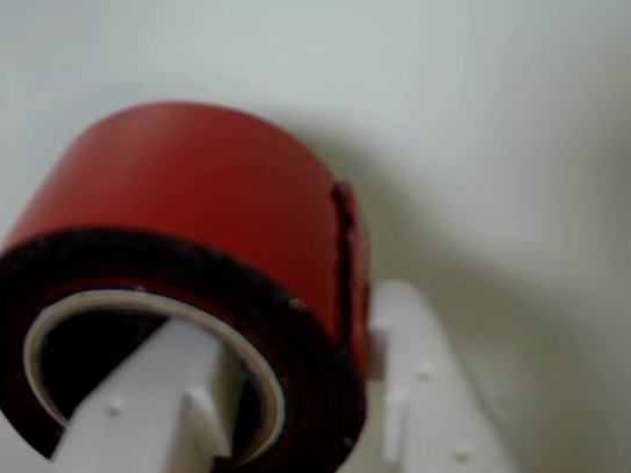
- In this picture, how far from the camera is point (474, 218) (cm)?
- Approximately 13.1 cm
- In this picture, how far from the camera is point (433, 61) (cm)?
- Approximately 11.7 cm
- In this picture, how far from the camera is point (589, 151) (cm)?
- Approximately 12.1 cm
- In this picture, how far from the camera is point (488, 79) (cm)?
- Approximately 11.7 cm
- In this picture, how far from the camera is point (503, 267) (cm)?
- Approximately 13.5 cm
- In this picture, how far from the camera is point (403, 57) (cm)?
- Approximately 11.8 cm
